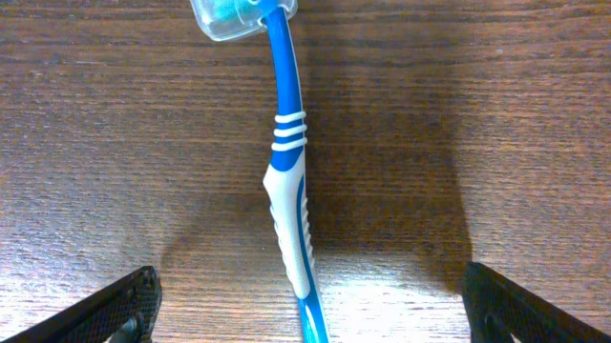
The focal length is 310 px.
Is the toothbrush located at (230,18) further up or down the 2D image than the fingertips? up
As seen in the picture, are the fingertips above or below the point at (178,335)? above
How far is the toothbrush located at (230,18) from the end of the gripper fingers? around 3.0 in
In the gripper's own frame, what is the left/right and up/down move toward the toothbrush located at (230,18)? left by 0.7 in, up by 2.9 in
